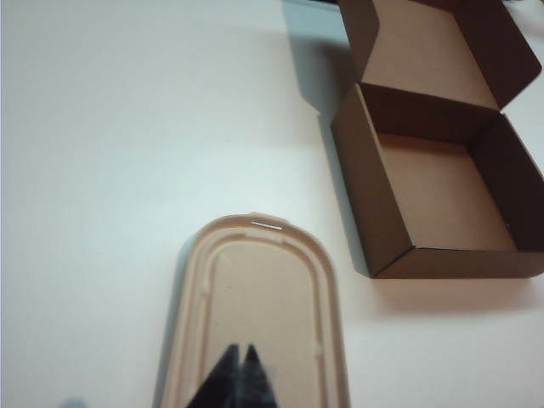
### The white counter at [110, 127] — depth?
A) 28 in
B) 13 in
B) 13 in

### depth of the lid at [255, 315]
A) 18 in
B) 11 in
B) 11 in

### Estimate depth: the paper box at [437, 182].
A) 10 in
B) 17 in
B) 17 in

### What's nearer the camera in this picture, point [272, 152] or point [299, 318]?
A) point [299, 318]
B) point [272, 152]
A) point [299, 318]

